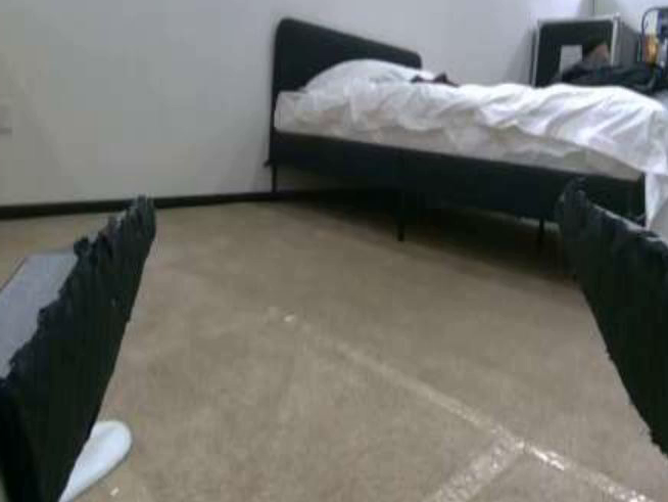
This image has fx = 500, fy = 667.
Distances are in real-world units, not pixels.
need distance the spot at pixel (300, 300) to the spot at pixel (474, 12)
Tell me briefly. Best guess: 3.65m.
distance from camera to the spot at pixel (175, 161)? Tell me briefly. It's 2.53m away.
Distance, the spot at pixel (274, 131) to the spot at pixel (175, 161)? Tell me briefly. roughly 0.64m
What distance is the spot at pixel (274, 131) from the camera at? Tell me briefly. It's about 2.93m away.
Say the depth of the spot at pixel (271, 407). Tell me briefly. Estimated at 0.95m.
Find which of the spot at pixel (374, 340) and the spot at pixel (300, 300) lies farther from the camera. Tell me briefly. The spot at pixel (300, 300) is farther.
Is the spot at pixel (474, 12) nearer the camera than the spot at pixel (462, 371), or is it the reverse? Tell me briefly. I'd say the spot at pixel (462, 371).
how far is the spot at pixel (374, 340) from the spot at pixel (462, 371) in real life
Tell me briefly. About 0.23m apart.
